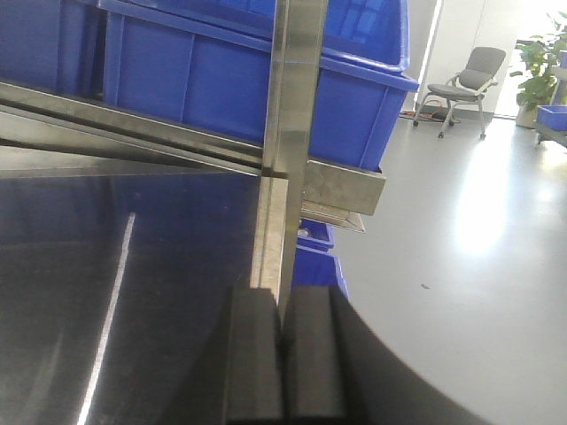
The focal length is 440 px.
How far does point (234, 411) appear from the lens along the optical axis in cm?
7.4

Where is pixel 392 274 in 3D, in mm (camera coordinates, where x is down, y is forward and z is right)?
(308, 1773, 437)

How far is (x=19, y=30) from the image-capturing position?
635 mm

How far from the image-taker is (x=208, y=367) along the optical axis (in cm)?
8.5

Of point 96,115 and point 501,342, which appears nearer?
point 96,115

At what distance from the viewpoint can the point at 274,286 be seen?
0.405m

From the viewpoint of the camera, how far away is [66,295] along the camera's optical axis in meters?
0.339

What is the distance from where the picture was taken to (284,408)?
0.078 meters

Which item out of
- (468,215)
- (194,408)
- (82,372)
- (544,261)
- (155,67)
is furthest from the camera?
(468,215)

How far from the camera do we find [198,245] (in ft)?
1.398

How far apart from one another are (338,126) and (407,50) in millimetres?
152

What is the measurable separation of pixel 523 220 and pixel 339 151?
2.051 m

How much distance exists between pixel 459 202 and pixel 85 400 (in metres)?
2.508

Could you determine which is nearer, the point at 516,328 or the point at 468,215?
the point at 516,328

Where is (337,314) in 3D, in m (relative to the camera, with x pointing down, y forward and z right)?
(0.027, 0.100, 0.012)

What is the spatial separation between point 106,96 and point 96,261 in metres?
0.353

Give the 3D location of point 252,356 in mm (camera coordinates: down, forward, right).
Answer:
(31, 87, -6)

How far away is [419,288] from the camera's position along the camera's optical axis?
5.549ft

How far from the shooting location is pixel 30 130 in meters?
0.614

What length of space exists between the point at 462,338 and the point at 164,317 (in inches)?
52.89

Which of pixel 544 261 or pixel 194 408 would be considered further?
pixel 544 261

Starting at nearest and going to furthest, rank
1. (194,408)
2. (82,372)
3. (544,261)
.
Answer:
(194,408) → (82,372) → (544,261)

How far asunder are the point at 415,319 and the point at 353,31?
40.39 inches
